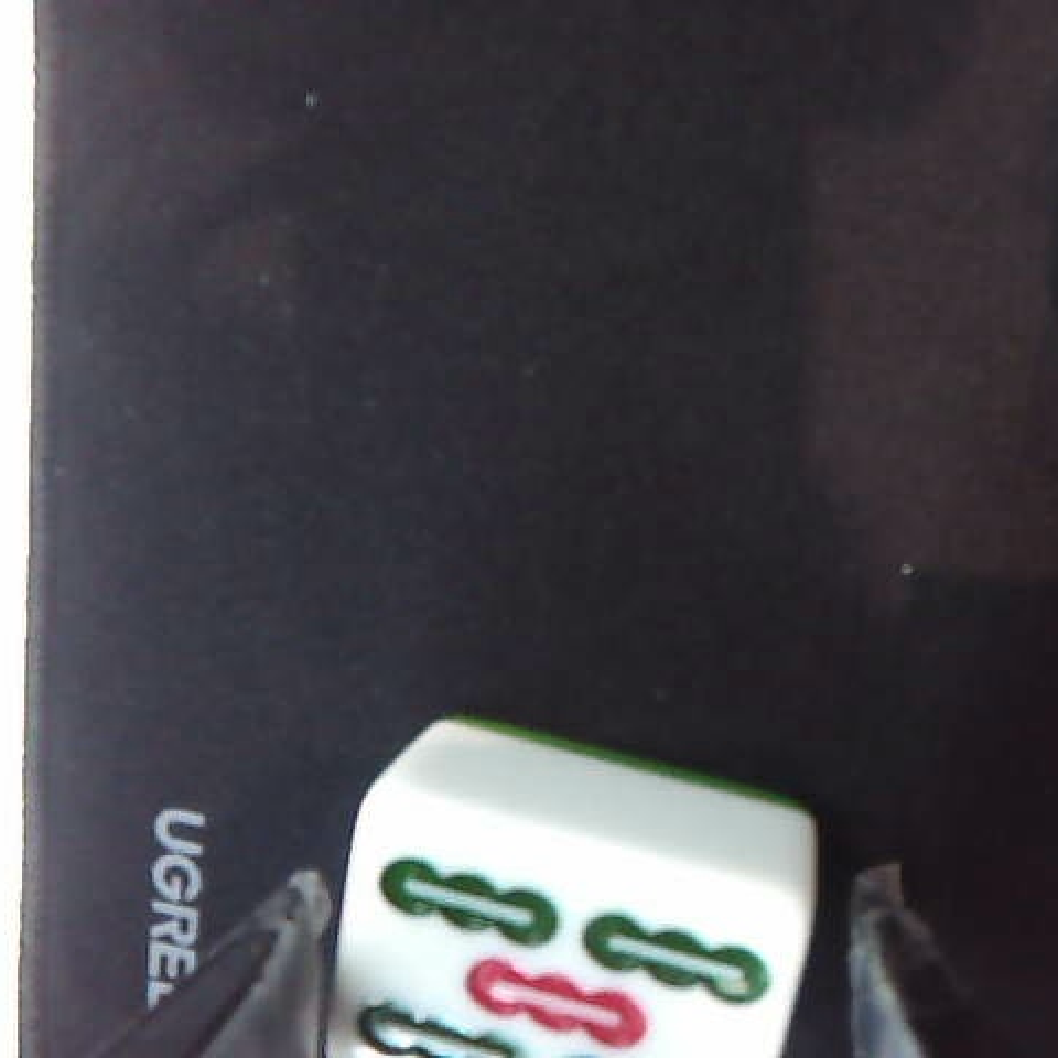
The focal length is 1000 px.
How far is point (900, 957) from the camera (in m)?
0.09
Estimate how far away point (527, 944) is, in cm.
9.3
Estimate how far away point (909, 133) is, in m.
0.10
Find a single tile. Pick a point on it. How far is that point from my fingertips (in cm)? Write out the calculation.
Where the fingertips would meet: at (577, 932), depth ≈ 9.5 cm
Single tile: at (580, 913), depth ≈ 9.2 cm
Ahead = object depth - fingertip depth = 9.2 - 9.5 = -0.3 cm
Right of the fingertips ≈ 0.1 cm
Down from the fingertips ≈ -0.3 cm
Total distance = √(ahead² + right² + down²) = √((-0.3)² + 0.1² + (-0.3)²) = 0.4 cm
